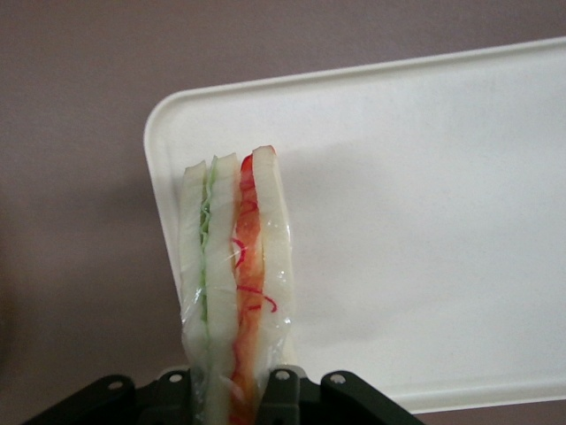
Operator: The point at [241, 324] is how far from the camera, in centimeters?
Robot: roughly 12.6 centimeters
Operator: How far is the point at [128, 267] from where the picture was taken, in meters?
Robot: roughly 0.263 meters
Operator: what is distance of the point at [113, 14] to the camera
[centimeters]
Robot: roughly 22.1 centimeters
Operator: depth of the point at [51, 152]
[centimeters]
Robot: roughly 24.3 centimeters
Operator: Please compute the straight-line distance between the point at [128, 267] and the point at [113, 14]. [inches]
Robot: roughly 6.9 inches
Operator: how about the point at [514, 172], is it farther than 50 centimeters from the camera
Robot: no
